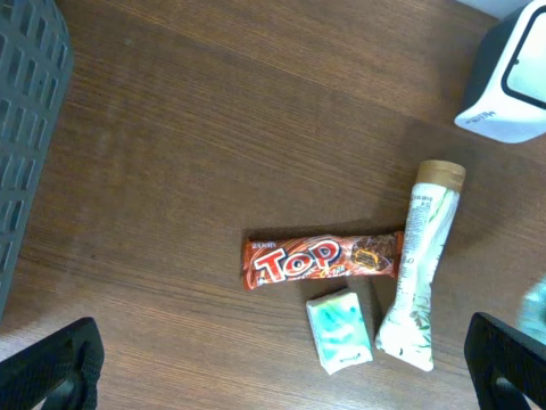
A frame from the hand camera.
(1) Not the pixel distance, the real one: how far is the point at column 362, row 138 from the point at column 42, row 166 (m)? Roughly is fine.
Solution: 0.33 m
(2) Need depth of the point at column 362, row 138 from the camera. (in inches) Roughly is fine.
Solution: 16 in
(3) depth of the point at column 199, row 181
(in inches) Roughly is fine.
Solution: 15 in
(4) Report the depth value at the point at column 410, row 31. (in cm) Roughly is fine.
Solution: 42 cm
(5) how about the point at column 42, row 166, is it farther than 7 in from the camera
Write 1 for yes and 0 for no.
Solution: 1
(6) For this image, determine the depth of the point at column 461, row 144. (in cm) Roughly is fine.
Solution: 43 cm
